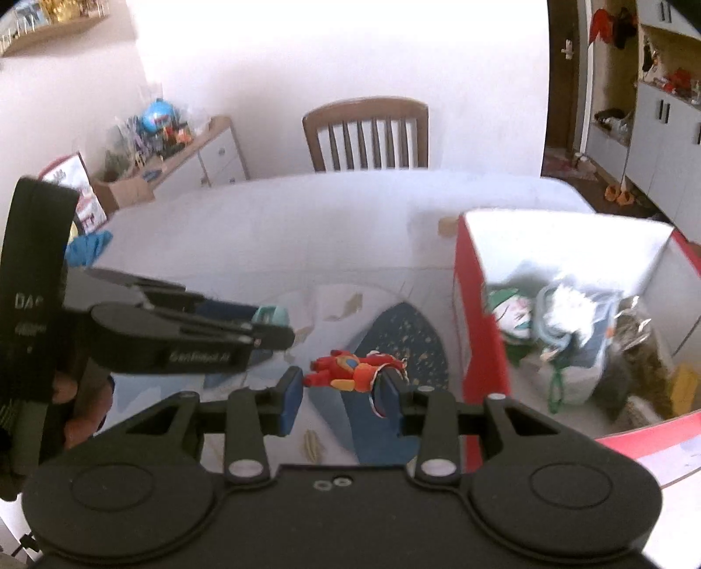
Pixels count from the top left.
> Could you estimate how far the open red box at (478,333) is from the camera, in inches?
8.7
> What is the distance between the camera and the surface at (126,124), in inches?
34.6
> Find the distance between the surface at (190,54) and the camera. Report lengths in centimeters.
92.3
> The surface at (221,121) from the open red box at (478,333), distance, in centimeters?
130.9
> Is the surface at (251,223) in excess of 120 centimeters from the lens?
No
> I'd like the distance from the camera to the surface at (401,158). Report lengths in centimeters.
115.7
